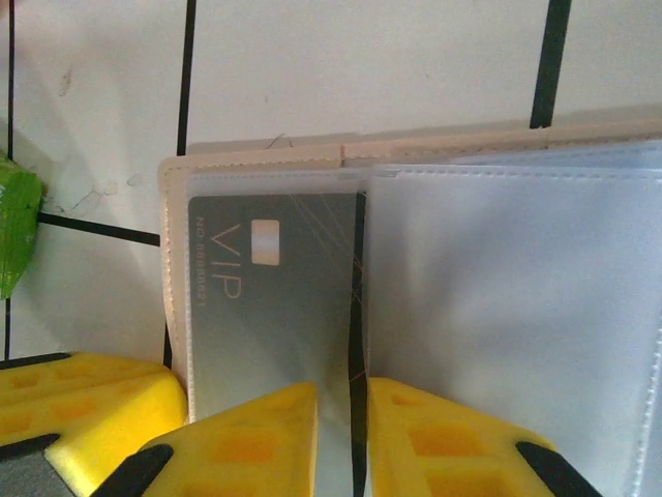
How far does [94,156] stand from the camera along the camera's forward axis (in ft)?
0.48

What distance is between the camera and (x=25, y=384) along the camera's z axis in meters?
0.12

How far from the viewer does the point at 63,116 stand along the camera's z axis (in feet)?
0.50

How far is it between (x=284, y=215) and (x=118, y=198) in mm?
75

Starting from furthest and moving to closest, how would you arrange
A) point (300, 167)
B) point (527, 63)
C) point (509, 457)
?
point (300, 167)
point (527, 63)
point (509, 457)

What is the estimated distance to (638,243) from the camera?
0.07m

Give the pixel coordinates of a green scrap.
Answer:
(13, 223)

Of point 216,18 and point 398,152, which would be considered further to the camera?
point 216,18

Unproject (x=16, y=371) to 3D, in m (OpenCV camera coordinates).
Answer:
(-0.094, 0.035, 0.121)

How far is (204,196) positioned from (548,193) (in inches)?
3.32

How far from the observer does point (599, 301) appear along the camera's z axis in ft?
0.24

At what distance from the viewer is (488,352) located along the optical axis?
0.267 feet

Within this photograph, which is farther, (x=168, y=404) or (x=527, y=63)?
(x=168, y=404)

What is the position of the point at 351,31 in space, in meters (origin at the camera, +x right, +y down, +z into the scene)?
(0.005, -0.054, 0.099)

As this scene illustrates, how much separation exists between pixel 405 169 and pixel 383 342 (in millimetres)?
38

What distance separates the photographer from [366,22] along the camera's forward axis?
3.82 inches

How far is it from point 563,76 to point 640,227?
33 mm

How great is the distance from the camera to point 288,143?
10.9 centimetres
